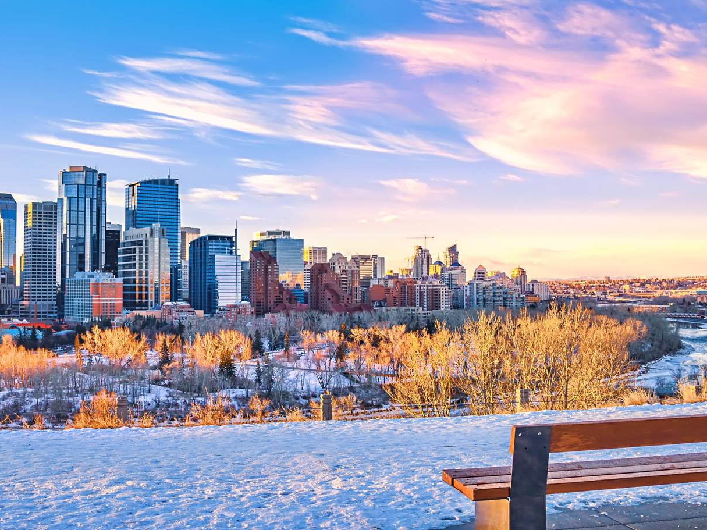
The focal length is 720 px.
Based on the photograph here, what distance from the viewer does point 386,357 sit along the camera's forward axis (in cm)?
5395

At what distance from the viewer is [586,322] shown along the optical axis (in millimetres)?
37639

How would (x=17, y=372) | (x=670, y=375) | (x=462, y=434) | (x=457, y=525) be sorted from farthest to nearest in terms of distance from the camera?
(x=17, y=372)
(x=670, y=375)
(x=462, y=434)
(x=457, y=525)

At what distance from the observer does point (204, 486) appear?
644cm

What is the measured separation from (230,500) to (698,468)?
138 inches

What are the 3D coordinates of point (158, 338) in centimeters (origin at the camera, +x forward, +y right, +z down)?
(7311, -2000, 763)

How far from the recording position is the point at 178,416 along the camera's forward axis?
138ft

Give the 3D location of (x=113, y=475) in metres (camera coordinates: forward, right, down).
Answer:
(6.95, -2.34, 2.06)

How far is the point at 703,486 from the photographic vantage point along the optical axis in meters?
6.40

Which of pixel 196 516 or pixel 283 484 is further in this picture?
pixel 283 484

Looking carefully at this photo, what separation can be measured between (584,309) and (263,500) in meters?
45.6

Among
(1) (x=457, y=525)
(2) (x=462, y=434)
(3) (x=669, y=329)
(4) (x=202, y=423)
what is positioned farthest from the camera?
(3) (x=669, y=329)

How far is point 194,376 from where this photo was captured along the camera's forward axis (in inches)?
2106

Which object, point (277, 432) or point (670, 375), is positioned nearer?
point (277, 432)

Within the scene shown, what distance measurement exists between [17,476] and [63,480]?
55 centimetres

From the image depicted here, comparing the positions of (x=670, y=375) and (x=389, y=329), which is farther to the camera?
(x=389, y=329)

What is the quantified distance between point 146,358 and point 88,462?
60.1m

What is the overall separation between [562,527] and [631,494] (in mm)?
1327

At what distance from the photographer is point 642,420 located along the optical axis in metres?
4.44

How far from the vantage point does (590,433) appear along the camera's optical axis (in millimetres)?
4227

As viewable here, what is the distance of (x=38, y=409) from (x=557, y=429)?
48006 mm

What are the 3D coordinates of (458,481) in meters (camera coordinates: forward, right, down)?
(4.50, 0.65, 1.35)

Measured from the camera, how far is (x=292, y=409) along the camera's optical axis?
4023 cm
